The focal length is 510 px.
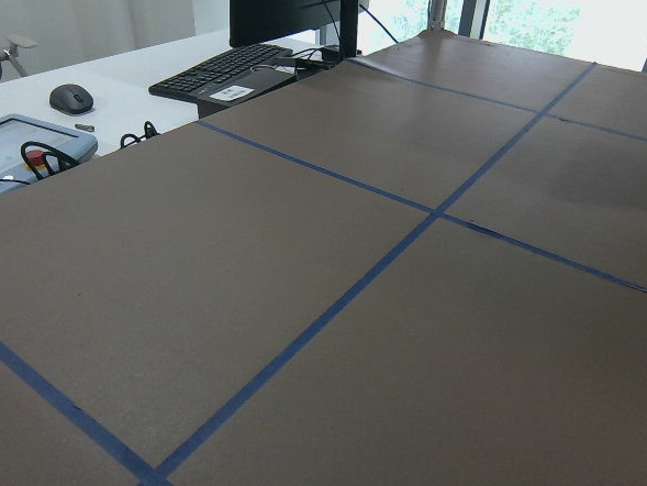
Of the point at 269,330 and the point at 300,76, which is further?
the point at 300,76

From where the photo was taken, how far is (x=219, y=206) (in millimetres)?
577

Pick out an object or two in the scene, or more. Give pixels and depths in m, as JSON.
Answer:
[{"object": "keyboard", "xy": [224, 69], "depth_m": 1.168}]

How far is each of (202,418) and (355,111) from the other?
0.590 meters

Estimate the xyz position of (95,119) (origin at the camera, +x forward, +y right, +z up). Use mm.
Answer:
(966, -431, 233)

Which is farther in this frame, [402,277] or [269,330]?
[402,277]

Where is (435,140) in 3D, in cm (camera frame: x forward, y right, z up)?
(74.2, 16.3, 15.0)

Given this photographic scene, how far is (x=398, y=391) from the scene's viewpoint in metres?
0.376

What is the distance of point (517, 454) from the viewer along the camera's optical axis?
1.110 feet

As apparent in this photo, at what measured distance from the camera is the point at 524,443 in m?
0.345

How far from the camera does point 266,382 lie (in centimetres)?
38.0

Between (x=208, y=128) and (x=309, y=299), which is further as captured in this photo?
(x=208, y=128)

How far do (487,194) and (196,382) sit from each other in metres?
0.414

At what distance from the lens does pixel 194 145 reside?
69.9cm

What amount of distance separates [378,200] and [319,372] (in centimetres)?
26.5

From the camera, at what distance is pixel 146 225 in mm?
540

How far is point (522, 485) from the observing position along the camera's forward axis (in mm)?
321

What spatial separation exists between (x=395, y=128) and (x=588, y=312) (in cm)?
41.8
